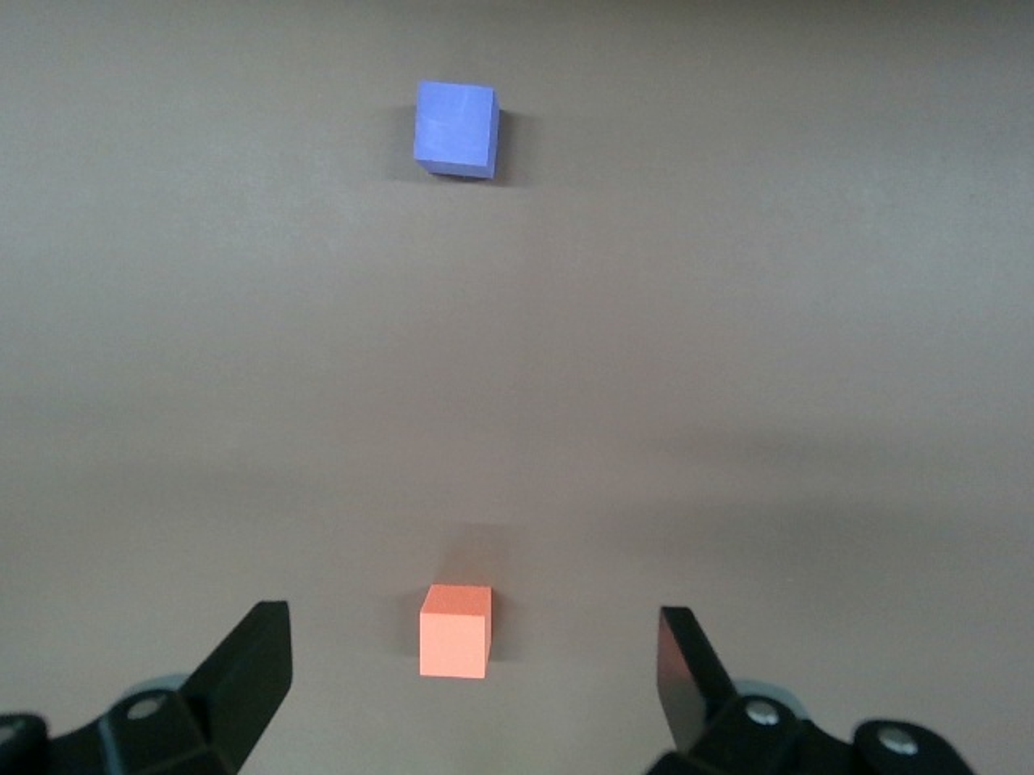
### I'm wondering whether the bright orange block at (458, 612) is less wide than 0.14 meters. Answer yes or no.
Yes

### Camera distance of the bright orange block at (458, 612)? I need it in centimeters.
57.3 centimeters

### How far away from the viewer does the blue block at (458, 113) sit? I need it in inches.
19.3 inches

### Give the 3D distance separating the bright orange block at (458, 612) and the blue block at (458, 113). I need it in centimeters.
43.0 centimeters

